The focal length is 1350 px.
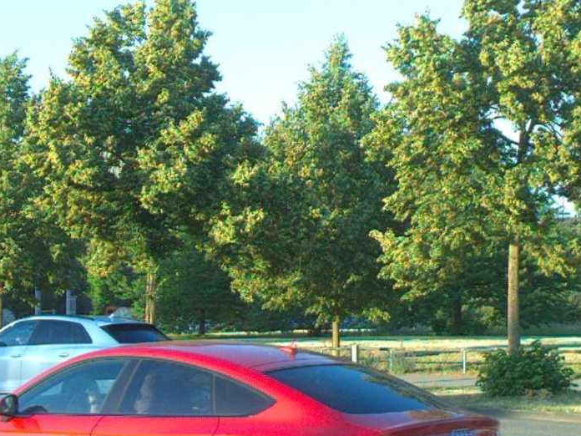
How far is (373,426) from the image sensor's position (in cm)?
701

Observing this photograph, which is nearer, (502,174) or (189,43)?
(502,174)

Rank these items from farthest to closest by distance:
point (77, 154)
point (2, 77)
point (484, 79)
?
1. point (2, 77)
2. point (77, 154)
3. point (484, 79)

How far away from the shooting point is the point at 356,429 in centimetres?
701

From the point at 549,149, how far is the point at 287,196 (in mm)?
9091

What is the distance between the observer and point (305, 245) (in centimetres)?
3334

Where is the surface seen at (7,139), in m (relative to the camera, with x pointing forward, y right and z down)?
(43.86, -9.21, -2.45)

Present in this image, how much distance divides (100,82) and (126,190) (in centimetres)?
254

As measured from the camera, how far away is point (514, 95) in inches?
990

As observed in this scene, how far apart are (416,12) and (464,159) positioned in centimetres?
294

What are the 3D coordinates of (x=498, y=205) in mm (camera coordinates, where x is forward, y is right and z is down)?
(25713, 3941, -225)

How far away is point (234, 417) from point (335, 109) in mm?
32266

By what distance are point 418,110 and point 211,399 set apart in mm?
17477

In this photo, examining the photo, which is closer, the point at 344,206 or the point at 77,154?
the point at 77,154

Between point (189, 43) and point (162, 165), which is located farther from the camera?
point (189, 43)

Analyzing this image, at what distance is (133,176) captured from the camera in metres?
32.5

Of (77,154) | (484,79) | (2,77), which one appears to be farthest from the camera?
(2,77)

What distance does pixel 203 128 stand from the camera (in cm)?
3231

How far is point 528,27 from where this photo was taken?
26715 mm

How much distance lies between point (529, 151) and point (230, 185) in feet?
27.3

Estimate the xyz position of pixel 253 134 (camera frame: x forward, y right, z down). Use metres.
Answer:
(33.97, -0.93, -1.99)

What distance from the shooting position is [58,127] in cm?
3147

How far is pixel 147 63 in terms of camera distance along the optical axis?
32.8 metres
